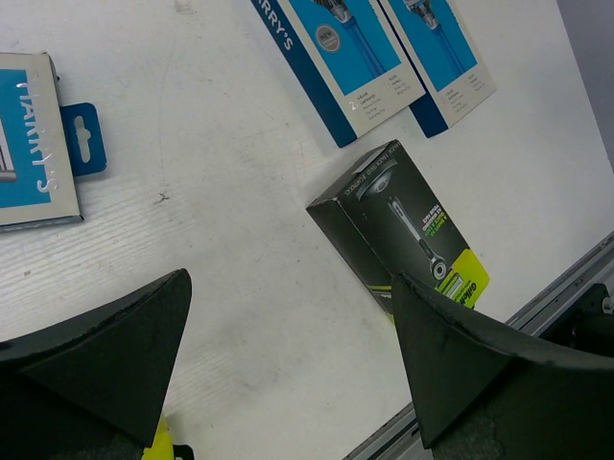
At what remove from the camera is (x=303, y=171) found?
36.9 cm

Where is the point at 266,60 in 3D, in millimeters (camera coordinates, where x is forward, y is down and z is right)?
(362, -167, -37)

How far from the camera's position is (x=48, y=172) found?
24.5cm

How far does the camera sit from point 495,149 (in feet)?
1.653

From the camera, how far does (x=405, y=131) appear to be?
0.434m

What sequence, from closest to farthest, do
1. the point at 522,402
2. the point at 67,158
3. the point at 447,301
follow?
1. the point at 522,402
2. the point at 447,301
3. the point at 67,158

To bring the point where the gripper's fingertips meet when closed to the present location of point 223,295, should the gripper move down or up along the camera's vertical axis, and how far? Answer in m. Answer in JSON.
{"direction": "down", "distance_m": 0.035}

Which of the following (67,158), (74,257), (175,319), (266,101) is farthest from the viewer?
(266,101)

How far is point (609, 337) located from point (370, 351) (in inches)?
13.51

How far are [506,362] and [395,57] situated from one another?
0.390 metres

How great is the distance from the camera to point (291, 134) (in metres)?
0.366

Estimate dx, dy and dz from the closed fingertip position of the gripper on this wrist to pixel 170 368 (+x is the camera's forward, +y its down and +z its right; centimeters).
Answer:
(-2.2, 2.8, -4.1)

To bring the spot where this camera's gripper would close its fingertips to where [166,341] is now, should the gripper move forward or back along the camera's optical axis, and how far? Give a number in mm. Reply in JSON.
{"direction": "back", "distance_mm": 27}

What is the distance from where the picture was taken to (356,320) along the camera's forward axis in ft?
1.246

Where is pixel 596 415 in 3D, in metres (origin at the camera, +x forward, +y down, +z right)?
(0.051, 0.025, 0.040)

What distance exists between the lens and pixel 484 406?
75 millimetres

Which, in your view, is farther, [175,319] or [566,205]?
[566,205]

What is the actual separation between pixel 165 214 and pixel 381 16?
0.971 ft

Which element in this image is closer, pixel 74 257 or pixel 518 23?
pixel 74 257

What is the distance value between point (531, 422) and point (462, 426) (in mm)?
28

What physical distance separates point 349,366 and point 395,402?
71mm

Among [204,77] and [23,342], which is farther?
[204,77]

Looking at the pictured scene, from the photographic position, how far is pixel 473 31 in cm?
50.6

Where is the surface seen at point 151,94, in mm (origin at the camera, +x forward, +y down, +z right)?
(311, -116, -128)

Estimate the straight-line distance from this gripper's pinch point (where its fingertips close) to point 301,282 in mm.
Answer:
209

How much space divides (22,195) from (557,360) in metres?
0.286

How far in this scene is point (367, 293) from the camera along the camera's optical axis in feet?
1.276
